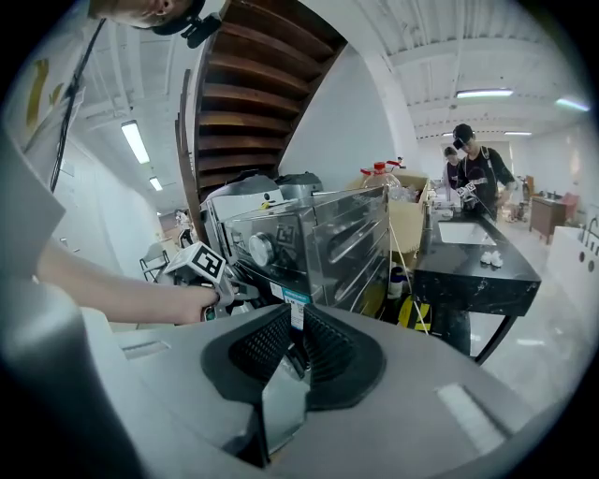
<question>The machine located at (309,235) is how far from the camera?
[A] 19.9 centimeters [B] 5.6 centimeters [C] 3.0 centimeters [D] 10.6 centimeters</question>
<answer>A</answer>
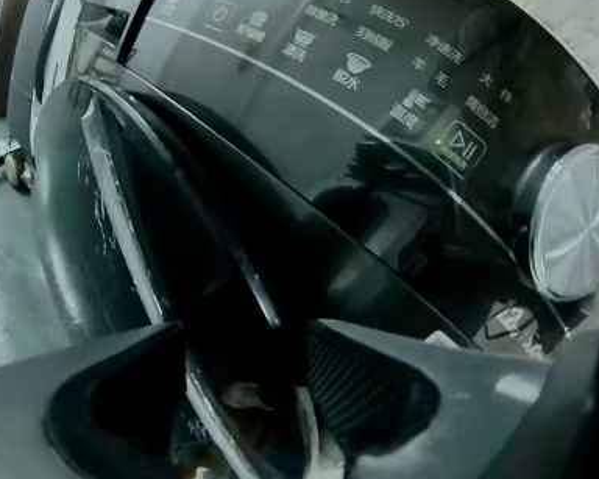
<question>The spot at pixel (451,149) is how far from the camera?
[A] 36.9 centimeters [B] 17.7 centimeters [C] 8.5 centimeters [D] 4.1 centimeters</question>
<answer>C</answer>
